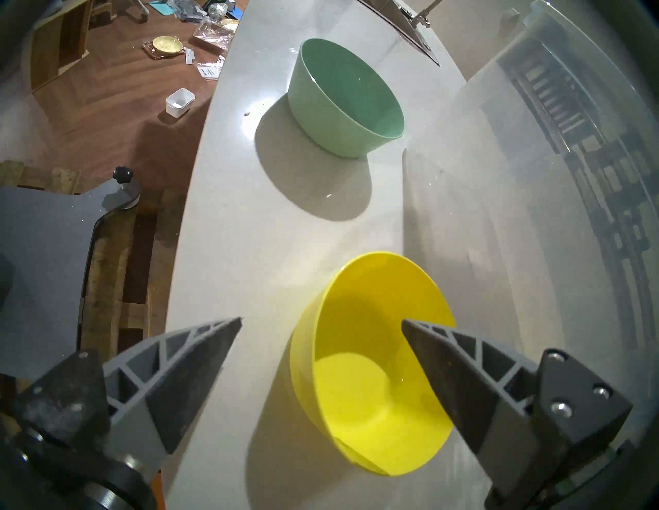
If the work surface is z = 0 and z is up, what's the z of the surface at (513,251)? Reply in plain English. The surface at (513,251) is 8.6 cm above the work surface.
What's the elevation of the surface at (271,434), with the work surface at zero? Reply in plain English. Measured up from the work surface, the surface at (271,434) is at 0.0 cm.
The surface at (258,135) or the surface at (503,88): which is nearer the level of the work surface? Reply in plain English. Of the surface at (258,135) and the surface at (503,88), the surface at (258,135) is lower.
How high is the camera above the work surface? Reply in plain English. The camera is 14.2 cm above the work surface.
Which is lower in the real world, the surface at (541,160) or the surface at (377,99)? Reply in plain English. The one that's lower is the surface at (377,99).
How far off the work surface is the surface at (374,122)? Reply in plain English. Measured up from the work surface, the surface at (374,122) is at 1.9 cm.
